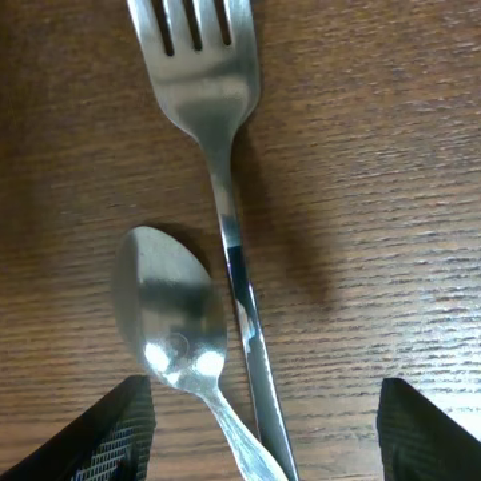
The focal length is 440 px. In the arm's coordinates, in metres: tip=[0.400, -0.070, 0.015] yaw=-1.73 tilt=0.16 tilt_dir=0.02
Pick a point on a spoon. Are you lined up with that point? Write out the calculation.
Spoon: at (171, 322)
Where the gripper would land: (263, 343)
Error right in the picture ~ -0.024 m
Error up in the picture ~ 0.006 m
Picture right, in the arm's axes = (cos(yaw), sin(yaw)) = (cos(-1.73), sin(-1.73)) = (-0.159, -0.987)
Picture up, in the arm's axes = (-sin(yaw), cos(yaw)) = (0.987, -0.159)
Move = error right * picture right + error up * picture up = -0.024 * (-0.159, -0.987) + 0.006 * (0.987, -0.159) = (0.010, 0.023) m
Target = tip + move = (0.400, -0.070) + (0.010, 0.023) = (0.410, -0.047) m
Length of the move = sqrt(0.010**2 + 0.023**2) = 0.025 m
Lined up (within 0.02 m)? 0.025 >= 0.02, so no
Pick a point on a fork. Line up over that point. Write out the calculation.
Fork: at (203, 79)
Where the gripper would land: (263, 343)
Error right in the picture ~ -0.014 m
Error up in the picture ~ 0.068 m
Picture right, in the arm's axes = (cos(yaw), sin(yaw)) = (cos(-1.73), sin(-1.73)) = (-0.159, -0.987)
Picture up, in the arm's axes = (-sin(yaw), cos(yaw)) = (0.987, -0.159)
Move = error right * picture right + error up * picture up = -0.014 * (-0.159, -0.987) + 0.068 * (0.987, -0.159) = (0.069, 0.003) m
Target = tip + move = (0.400, -0.070) + (0.069, 0.003) = (0.469, -0.067) m
Length of the move = sqrt(0.069**2 + 0.003**2) = 0.069 m
Lined up before moving (within 0.02 m)? 0.069 >= 0.02, so no
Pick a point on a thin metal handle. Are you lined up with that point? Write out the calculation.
Thin metal handle: at (266, 401)
Where the gripper would land: (263, 343)
Error right in the picture ~ 0.002 m
Error up in the picture ~ -0.018 m
Picture right, in the arm's axes = (cos(yaw), sin(yaw)) = (cos(-1.73), sin(-1.73)) = (-0.159, -0.987)
Picture up, in the arm's axes = (-sin(yaw), cos(yaw)) = (0.987, -0.159)
Move = error right * picture right + error up * picture up = 0.002 * (-0.159, -0.987) + (-0.018) * (0.987, -0.159) = (-0.018, 0.001) m
Target = tip + move = (0.400, -0.070) + (-0.018, 0.001) = (0.382, -0.069) m
Length of the move = sqrt((-0.018)**2 + 0.001**2) = 0.018 m
Lined up (within 0.02 m)? 0.018 < 0.02, so yes
